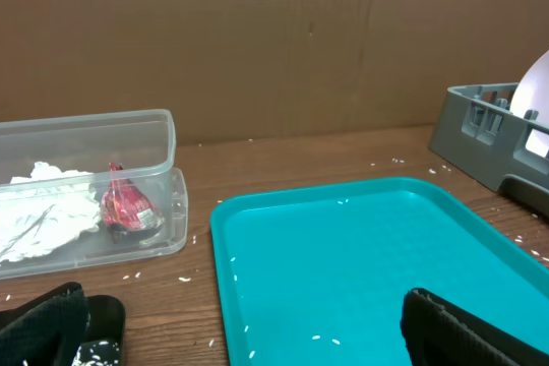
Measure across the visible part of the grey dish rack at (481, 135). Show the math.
Real size ≈ 13.0 cm
Edges: (493, 189), (536, 110)
Size in pixels = sqrt((536 - 493)^2 + (189 - 110)^2) = 90 px
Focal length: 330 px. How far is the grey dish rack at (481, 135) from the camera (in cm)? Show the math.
Distance = focal length * real size / size in pixels = 330 * 13.0 / 90 = 47.7 cm
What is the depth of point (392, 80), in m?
0.61
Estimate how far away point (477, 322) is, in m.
0.07
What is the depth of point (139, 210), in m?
0.33
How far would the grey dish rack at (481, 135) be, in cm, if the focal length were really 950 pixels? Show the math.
Distance = focal length * real size / size in pixels = 950 * 13.0 / 90 = 137.2 cm
